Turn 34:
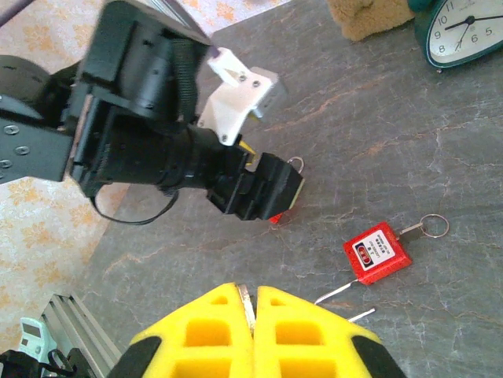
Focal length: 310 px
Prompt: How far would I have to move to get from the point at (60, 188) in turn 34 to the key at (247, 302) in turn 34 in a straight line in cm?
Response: 72.6 centimeters

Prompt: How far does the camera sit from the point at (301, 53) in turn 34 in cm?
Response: 51.0 centimeters

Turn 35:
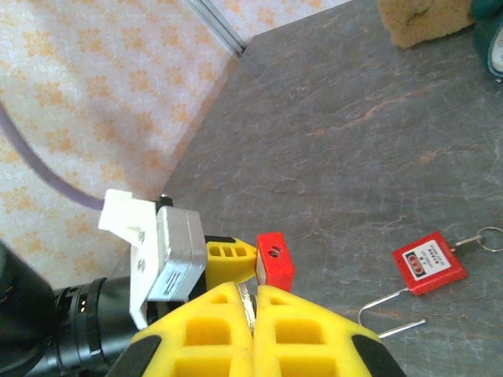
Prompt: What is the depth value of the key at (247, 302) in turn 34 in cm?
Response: 8.0 centimeters

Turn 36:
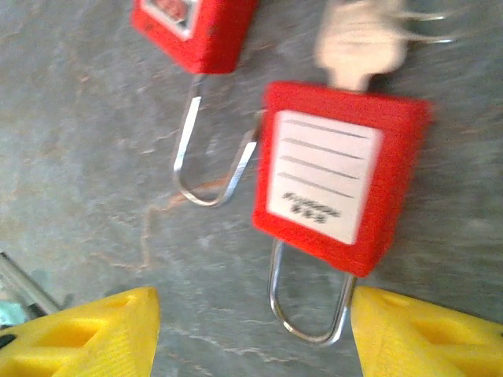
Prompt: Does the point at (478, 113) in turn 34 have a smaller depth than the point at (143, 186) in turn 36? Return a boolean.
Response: False

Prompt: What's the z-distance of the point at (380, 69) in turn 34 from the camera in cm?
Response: 38.5 centimeters

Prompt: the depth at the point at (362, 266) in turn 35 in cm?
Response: 31.6 centimeters

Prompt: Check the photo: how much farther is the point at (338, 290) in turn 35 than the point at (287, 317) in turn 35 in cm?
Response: 25.0 centimeters

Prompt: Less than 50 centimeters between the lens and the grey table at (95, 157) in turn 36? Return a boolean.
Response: True

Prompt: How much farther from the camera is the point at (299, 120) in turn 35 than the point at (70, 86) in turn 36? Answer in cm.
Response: 30.6 centimeters

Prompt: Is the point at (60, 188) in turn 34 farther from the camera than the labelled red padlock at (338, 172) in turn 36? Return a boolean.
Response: True

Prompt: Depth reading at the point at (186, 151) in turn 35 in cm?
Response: 72.8 centimeters

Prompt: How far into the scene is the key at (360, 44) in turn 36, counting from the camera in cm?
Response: 7.3 centimeters

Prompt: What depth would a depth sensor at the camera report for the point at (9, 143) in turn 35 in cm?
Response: 58.3 centimeters

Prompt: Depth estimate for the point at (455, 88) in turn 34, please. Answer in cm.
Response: 31.0 centimeters

